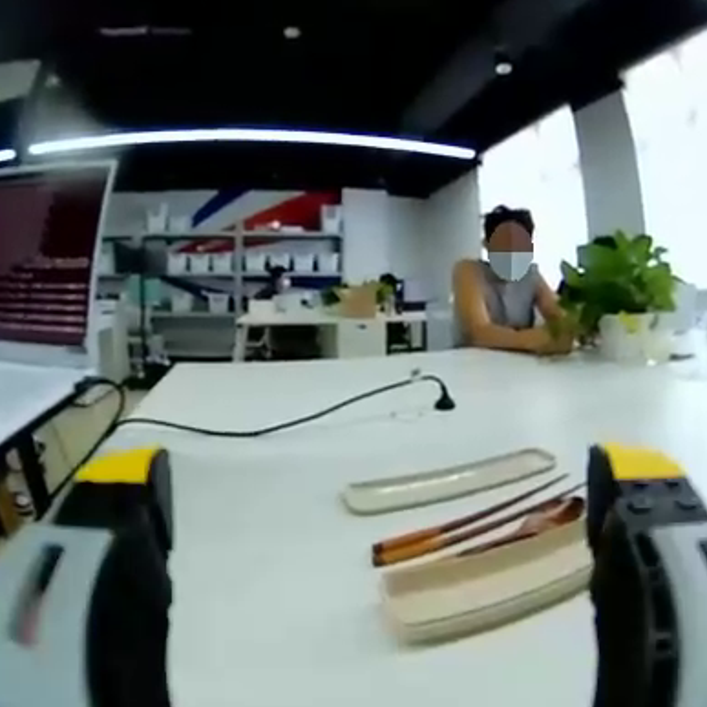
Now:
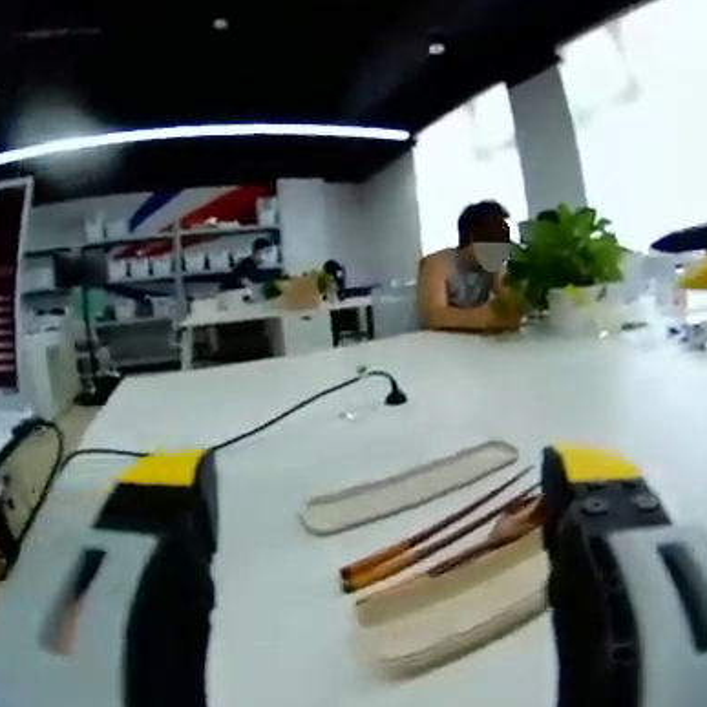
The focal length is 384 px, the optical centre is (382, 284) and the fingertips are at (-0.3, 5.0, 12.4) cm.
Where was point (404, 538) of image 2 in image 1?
[437, 525]
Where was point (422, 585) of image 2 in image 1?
[449, 565]
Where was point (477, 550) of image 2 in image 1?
[505, 540]
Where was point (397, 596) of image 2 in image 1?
[424, 572]
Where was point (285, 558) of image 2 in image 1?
[322, 532]
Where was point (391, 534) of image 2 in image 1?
[426, 520]
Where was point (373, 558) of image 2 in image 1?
[406, 538]
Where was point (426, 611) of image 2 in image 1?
[451, 588]
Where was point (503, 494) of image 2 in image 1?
[536, 495]
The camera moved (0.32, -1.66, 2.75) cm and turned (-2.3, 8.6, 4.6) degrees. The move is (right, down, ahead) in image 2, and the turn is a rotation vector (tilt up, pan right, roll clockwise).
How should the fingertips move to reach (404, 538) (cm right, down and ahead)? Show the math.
In image 1: (437, 525)
Lens distortion: too large to triangulate
Depth by eye ≈ 26.5 cm
Right of the camera ≈ 1.8 cm
Down from the camera ≈ 20.9 cm
From the fingertips = (right, down, depth) - fingertips = (1.8, 20.9, 26.5) - (-0.3, 5.0, 12.4) = (2.1, 15.9, 14.1) cm
Would closing now pinch that exact spot? no
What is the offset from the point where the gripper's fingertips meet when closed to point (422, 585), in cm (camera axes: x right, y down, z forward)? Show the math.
In image 1: (449, 565)
Lens distortion: too large to triangulate
Depth by eye ≈ 19.3 cm
Right of the camera ≈ 2.7 cm
Down from the camera ≈ 19.7 cm
From the fingertips = (right, down, depth) - fingertips = (2.7, 19.7, 19.3) - (-0.3, 5.0, 12.4) = (3.0, 14.7, 6.9) cm
Would closing now pinch that exact spot? no
